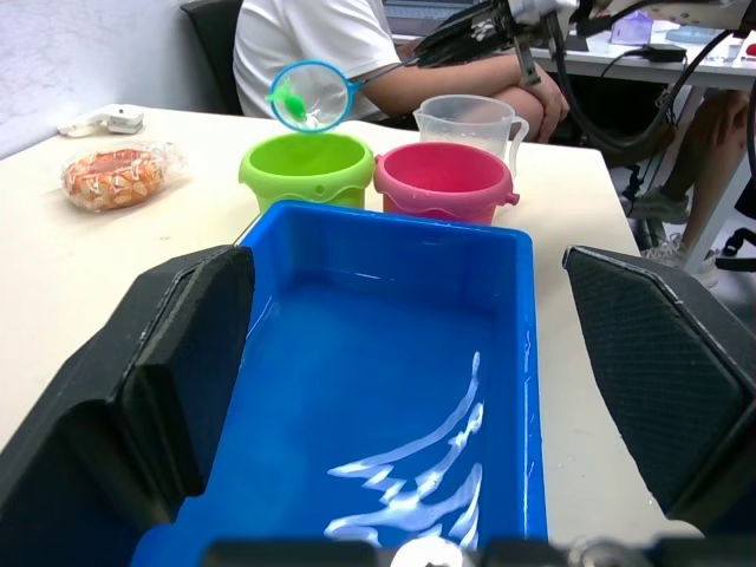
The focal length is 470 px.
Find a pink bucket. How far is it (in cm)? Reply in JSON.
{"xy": [429, 180], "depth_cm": 43.2}
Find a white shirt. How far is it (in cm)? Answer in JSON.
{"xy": [345, 34], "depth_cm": 87.2}
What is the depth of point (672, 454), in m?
0.065
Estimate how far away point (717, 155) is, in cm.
136.5
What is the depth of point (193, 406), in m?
0.064
